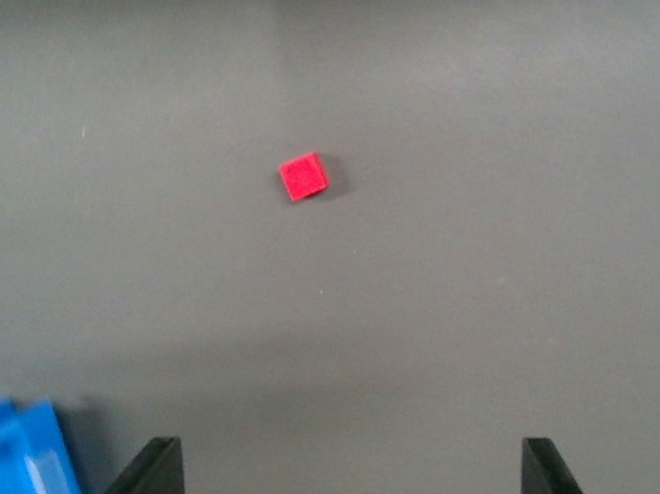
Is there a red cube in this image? Yes.
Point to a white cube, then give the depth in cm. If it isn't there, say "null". null
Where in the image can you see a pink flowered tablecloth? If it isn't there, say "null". null
